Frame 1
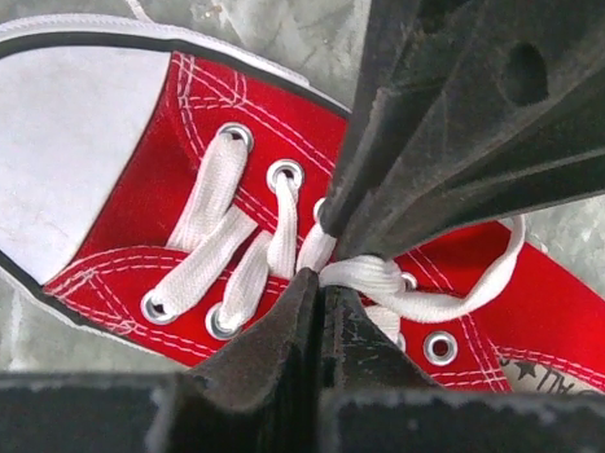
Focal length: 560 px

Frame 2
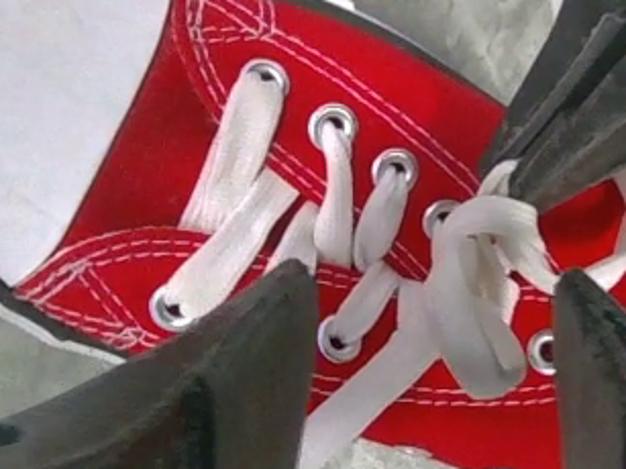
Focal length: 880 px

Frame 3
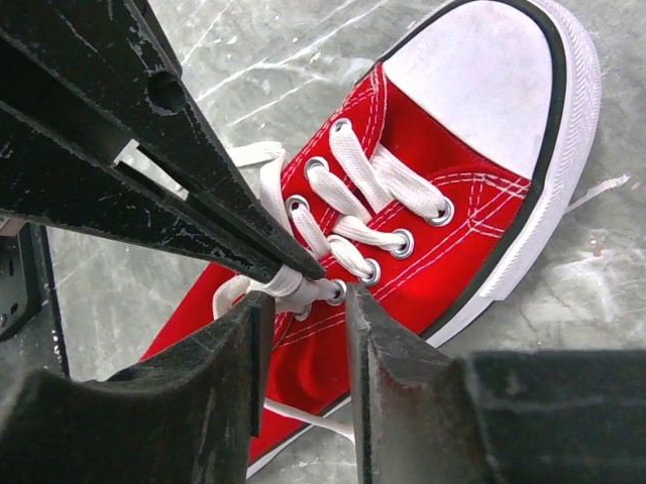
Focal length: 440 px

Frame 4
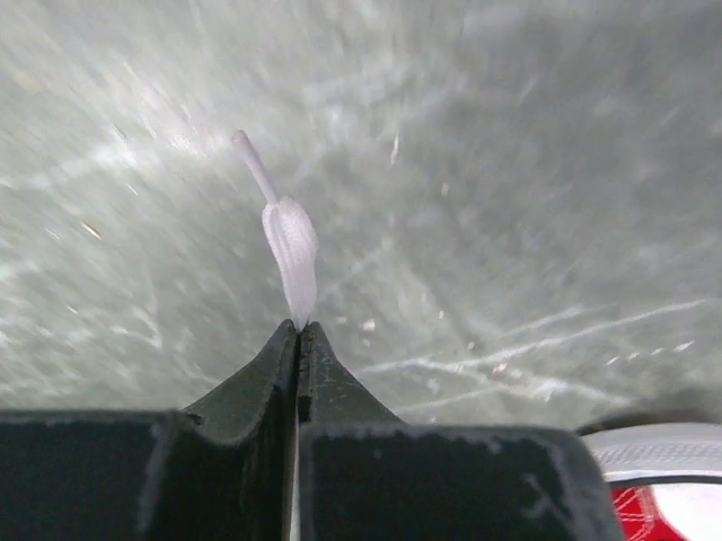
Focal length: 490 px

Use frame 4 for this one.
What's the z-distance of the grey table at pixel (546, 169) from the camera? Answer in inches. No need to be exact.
The grey table at pixel (546, 169) sits about 8 in away.

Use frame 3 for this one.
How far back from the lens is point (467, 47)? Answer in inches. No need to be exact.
The camera is 5 in from point (467, 47).

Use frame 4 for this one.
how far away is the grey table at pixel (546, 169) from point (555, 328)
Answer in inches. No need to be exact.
About 3 in apart.

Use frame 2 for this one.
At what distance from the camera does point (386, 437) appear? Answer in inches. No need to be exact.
Looks like 7 in.

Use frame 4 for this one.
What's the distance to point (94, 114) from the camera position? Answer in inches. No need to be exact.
Roughly 7 in.

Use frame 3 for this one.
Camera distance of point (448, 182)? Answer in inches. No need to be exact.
The depth is 5 in.

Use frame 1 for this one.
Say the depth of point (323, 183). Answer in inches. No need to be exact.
Point (323, 183) sits about 6 in away.

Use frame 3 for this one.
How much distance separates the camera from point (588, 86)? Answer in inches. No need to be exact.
Somewhere near 5 in.

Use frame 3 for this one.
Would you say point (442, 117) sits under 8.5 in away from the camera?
yes

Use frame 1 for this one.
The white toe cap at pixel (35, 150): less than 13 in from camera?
yes

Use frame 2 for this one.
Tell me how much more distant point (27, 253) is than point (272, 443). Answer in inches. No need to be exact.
About 2 in further away.

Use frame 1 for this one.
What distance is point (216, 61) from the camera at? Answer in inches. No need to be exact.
Point (216, 61) sits about 6 in away.

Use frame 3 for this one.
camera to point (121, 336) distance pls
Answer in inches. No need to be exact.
Approximately 11 in.

